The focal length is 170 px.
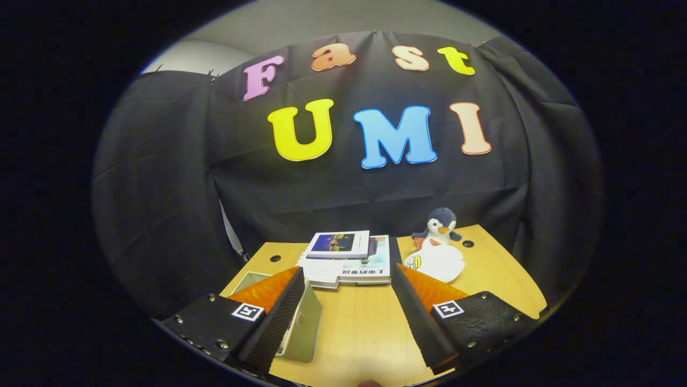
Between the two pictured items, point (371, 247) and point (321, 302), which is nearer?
point (321, 302)

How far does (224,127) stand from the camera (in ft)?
2.102

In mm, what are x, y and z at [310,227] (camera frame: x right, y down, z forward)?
(-182, 170, 807)

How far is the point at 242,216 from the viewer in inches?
31.29

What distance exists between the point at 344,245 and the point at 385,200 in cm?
29.2

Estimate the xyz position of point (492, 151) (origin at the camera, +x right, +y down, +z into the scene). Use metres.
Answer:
(0.666, -0.238, 0.559)

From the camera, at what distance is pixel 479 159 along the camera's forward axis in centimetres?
59.2

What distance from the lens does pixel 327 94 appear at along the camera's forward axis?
0.596 metres

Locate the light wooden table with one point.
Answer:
(370, 333)

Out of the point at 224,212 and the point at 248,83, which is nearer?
the point at 248,83

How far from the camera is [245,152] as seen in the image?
0.688 m

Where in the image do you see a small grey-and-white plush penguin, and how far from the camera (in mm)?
[440,223], 482 mm

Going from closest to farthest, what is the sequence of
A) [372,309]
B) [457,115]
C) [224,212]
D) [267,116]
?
[372,309] → [457,115] → [267,116] → [224,212]

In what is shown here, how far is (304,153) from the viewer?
0.685 metres

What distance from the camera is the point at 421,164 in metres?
0.661

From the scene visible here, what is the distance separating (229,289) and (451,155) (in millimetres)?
1106

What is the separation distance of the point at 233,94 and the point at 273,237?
920mm

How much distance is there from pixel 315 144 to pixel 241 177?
1.379 feet

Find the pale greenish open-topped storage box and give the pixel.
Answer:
(307, 329)

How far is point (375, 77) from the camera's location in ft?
1.806
